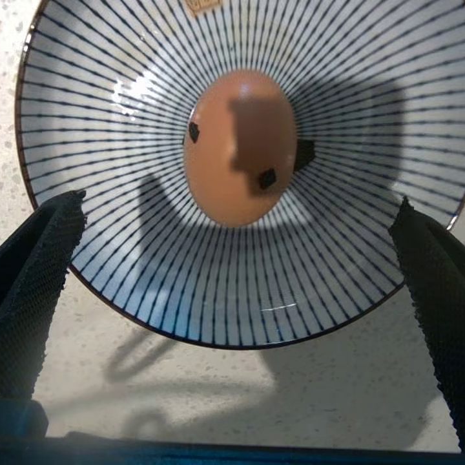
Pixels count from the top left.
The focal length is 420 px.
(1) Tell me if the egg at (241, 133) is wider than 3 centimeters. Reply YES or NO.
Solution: YES.
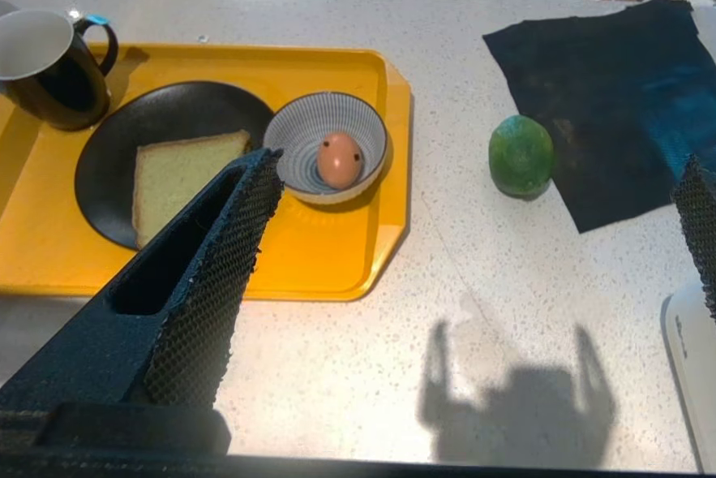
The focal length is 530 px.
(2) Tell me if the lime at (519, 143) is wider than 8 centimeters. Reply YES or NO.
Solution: NO.
